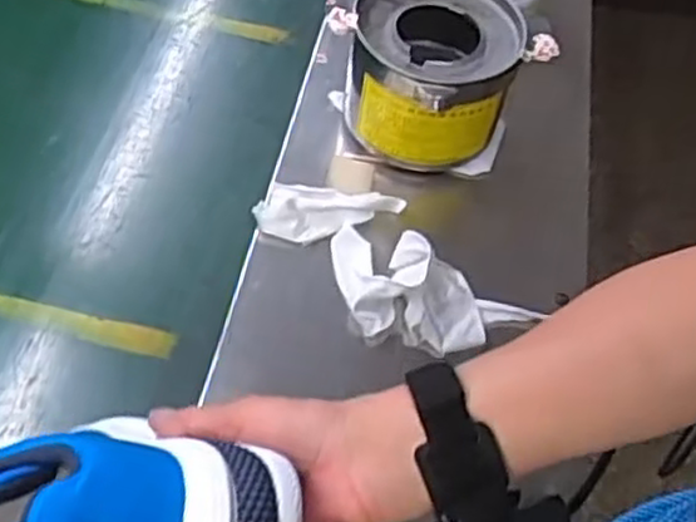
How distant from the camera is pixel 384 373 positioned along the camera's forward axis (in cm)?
65.4

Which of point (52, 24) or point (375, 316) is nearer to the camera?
point (375, 316)

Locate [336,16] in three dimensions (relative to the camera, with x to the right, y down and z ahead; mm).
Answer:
(-9, -193, 661)

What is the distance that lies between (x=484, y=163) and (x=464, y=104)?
3.75 inches

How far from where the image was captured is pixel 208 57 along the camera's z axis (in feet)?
2.649

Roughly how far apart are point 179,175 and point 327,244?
150mm

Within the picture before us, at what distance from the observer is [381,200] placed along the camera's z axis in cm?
69.3

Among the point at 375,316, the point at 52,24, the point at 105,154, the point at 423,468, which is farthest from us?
the point at 52,24

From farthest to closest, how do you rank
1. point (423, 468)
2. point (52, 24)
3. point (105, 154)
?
point (52, 24) → point (105, 154) → point (423, 468)

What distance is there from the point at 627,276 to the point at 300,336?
29.8cm

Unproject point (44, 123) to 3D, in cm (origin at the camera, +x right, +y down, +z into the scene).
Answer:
(-27.0, -12.3, 75.5)

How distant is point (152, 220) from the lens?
28.04 inches

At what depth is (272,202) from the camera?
67.2 cm

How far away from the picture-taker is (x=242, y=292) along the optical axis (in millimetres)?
652

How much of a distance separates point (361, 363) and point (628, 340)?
0.971 ft

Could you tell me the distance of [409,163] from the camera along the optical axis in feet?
2.348

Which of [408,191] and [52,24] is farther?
[52,24]

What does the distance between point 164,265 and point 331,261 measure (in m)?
0.139

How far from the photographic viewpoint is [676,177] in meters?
1.662

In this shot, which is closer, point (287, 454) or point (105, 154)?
point (287, 454)

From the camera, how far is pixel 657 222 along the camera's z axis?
162.4 centimetres

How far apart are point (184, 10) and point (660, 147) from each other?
119.9 centimetres

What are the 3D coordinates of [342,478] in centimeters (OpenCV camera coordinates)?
(-0.2, 9.5, 39.2)
